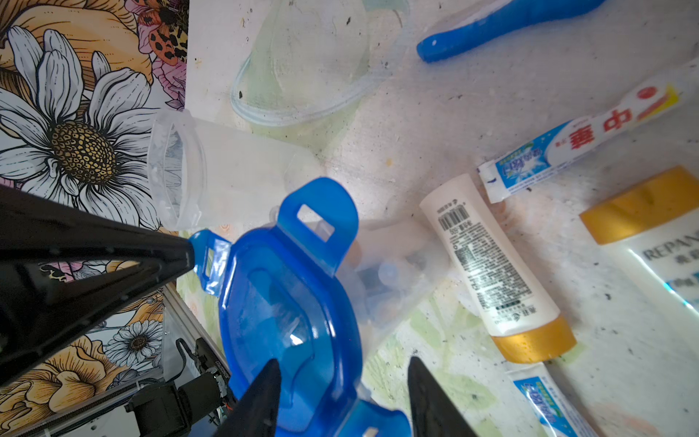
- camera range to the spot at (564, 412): 6.0 in
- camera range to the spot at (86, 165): 17.5 in
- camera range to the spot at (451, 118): 7.4 in
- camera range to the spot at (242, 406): 2.8 in
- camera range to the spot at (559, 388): 6.5 in
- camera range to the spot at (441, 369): 8.3 in
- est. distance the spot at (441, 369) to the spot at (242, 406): 7.6 in
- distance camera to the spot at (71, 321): 4.6 in
